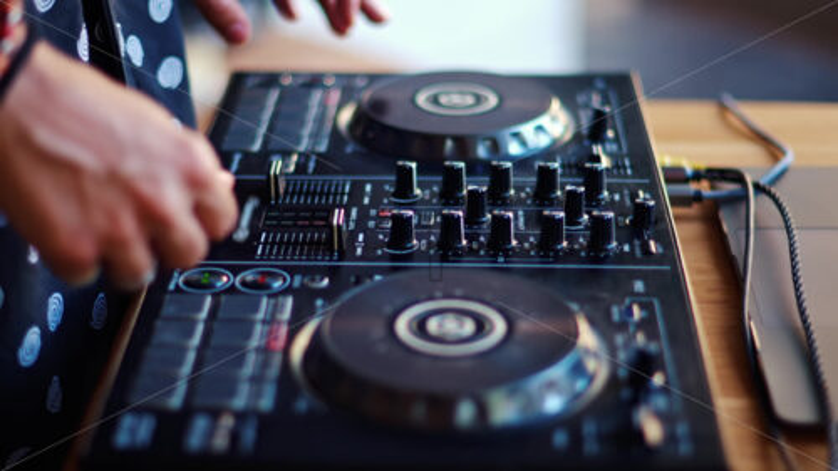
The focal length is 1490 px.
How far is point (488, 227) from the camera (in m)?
0.815
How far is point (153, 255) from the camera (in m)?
0.630
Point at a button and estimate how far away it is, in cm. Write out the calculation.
Position in the image: (158, 391)
Opposite edges: (131, 391), (185, 393)
Size in pixels = sqrt((185 - 131)**2 + (393 - 391)**2) = 54 px
Real size ~ 2.4 cm
Distance from the camera = focal length * real size / size in pixels = 1490 * 2.4 / 54 = 66.2 cm
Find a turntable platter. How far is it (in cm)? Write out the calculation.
Position in the image: (451, 354)
Opposite edges: (297, 351), (602, 357)
Size in pixels = sqrt((602 - 297)**2 + (357 - 351)**2) = 305 px
Real size ~ 13.8 cm
Distance from the camera = focal length * real size / size in pixels = 1490 * 13.8 / 305 = 67.4 cm
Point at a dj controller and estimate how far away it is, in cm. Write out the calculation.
Position in the image: (424, 289)
Opposite edges: (133, 329), (676, 253)
Size in pixels = sqrt((676 - 133)**2 + (329 - 253)**2) = 548 px
Real size ~ 27.1 cm
Distance from the camera = focal length * real size / size in pixels = 1490 * 27.1 / 548 = 73.7 cm
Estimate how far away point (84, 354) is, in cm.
84.3
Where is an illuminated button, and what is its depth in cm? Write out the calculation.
Position in the image: (263, 280)
Opposite edges: (237, 282), (290, 279)
Size in pixels = sqrt((290 - 237)**2 + (282 - 279)**2) = 53 px
Real size ~ 2.8 cm
Distance from the camera = focal length * real size / size in pixels = 1490 * 2.8 / 53 = 78.7 cm
